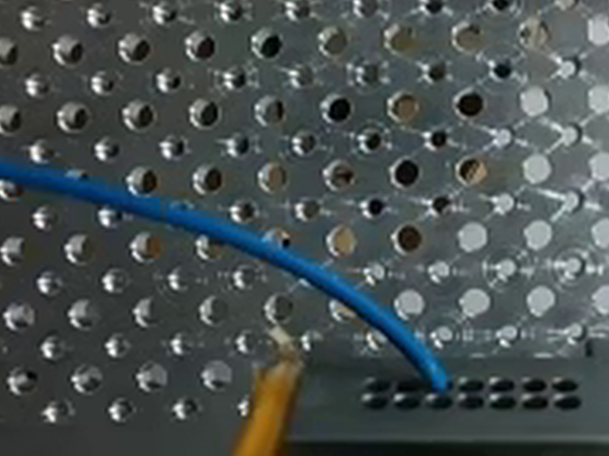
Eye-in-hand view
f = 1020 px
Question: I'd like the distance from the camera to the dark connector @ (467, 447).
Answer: 10.3 centimetres

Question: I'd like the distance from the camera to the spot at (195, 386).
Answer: 32.0 centimetres

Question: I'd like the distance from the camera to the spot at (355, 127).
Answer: 30.9 centimetres

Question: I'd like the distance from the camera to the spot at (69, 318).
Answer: 32.7 centimetres

